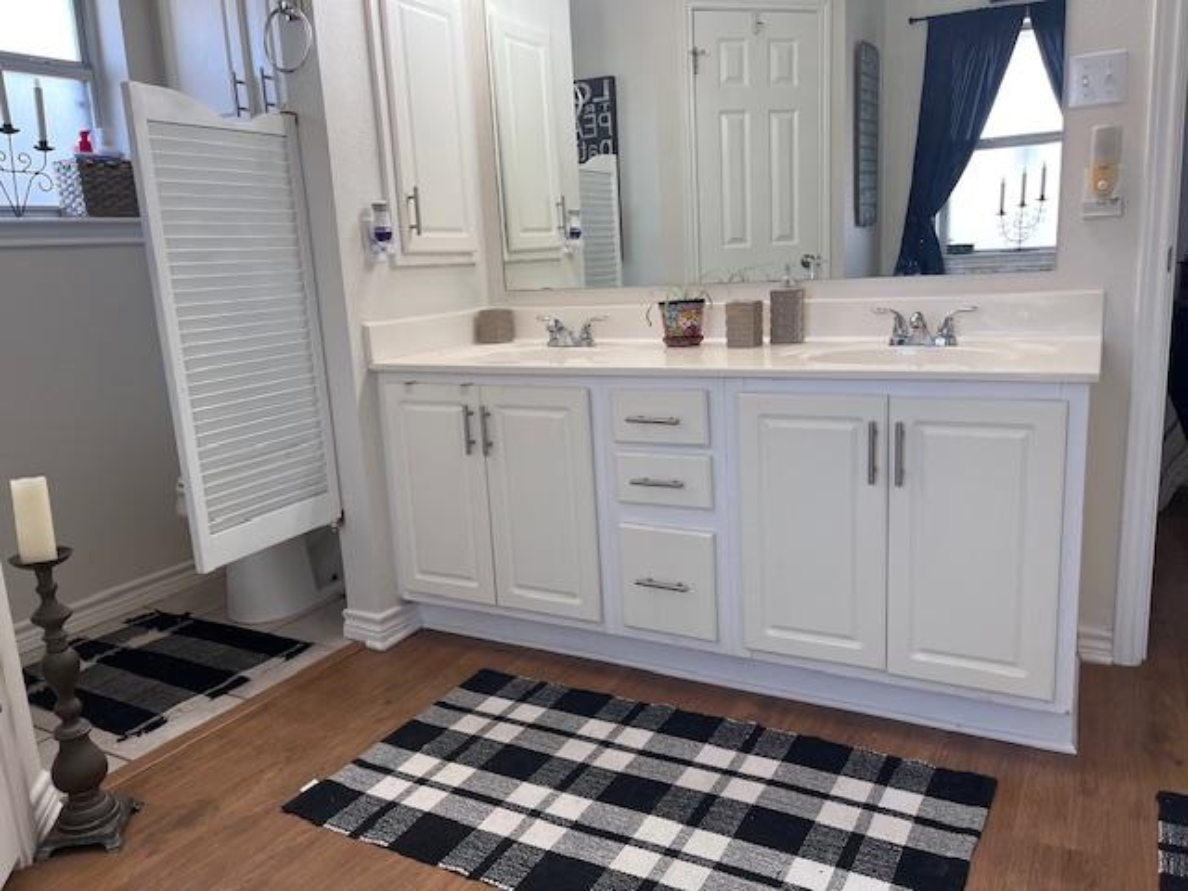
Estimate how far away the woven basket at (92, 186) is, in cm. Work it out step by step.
Endpoints: (56, 186), (136, 186)
Physical size ~ 24.0 cm
Size in the image = 136 - 56 = 80 px
Focal length ~ 960 px
Distance from the camera = focal length * physical size / size in the image = 960 * 24.0 / 80 = 288.0 cm
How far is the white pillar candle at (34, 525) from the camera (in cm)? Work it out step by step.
Endpoints: (29, 476), (39, 562)
Physical size ~ 15.7 cm
Size in the image = sqrt((39 - 29)**2 + (562 - 476)**2) = 87 px
Distance from the camera = focal length * physical size / size in the image = 960 * 15.7 / 87 = 173.2 cm
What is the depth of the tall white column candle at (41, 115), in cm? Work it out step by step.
Endpoints: (37, 84), (44, 144)
Physical size ~ 17.7 cm
Size in the image = sqrt((44 - 37)**2 + (144 - 84)**2) = 60 px
Distance from the camera = focal length * physical size / size in the image = 960 * 17.7 / 60 = 283.2 cm
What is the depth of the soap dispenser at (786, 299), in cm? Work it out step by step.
Endpoints: (786, 263), (786, 345)
Physical size ~ 21.3 cm
Size in the image = 345 - 263 = 82 px
Distance from the camera = focal length * physical size / size in the image = 960 * 21.3 / 82 = 249.4 cm
